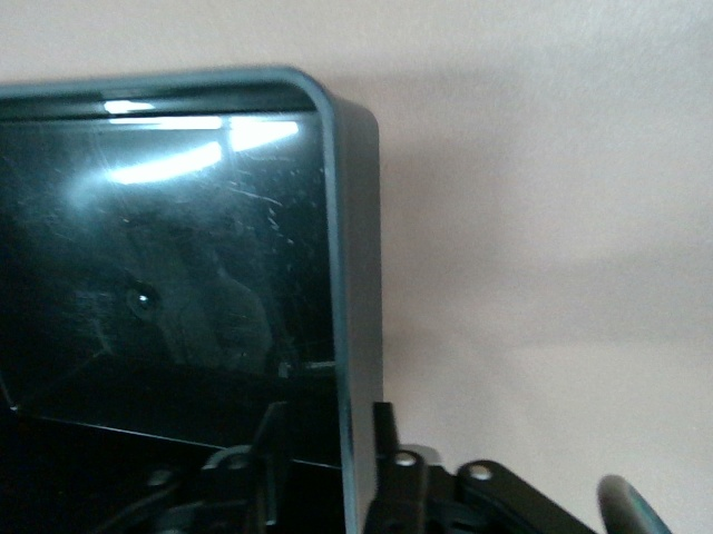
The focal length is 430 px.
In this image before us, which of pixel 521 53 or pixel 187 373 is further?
pixel 187 373

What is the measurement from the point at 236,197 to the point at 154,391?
15.1 cm

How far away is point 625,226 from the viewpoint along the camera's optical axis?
0.19m

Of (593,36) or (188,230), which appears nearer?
(593,36)

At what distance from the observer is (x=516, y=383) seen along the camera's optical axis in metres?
0.23

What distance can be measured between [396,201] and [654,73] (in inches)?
4.57

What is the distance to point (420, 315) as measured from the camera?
0.23 m

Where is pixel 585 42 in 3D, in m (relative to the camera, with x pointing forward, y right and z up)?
(0.171, 0.090, 0.091)

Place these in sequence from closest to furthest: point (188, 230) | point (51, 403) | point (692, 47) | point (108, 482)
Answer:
point (692, 47), point (188, 230), point (108, 482), point (51, 403)

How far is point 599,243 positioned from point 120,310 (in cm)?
26.8

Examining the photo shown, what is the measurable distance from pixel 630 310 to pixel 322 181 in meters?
0.16

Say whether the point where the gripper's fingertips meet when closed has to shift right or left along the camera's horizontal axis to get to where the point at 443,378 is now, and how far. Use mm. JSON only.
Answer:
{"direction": "right", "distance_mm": 58}

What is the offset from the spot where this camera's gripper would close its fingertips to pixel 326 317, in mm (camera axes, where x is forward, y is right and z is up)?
(68, -7, 33)

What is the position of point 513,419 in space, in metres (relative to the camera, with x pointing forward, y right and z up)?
(0.237, 0.085, -0.084)

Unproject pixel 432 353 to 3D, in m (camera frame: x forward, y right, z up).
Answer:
(0.235, 0.040, -0.046)

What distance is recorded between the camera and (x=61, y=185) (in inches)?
9.37

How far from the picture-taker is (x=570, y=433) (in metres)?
0.23

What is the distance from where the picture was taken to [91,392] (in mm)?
292

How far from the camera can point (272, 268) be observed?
22.8cm

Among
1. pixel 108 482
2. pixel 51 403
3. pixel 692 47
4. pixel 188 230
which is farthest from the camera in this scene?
pixel 51 403

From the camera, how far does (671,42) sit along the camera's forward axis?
0.539ft

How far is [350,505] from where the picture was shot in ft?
0.52

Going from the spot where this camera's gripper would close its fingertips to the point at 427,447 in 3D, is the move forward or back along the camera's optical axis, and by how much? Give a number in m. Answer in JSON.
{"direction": "forward", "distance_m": 0.072}

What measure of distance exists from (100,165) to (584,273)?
0.825ft

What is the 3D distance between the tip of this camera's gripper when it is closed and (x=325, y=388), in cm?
8.7
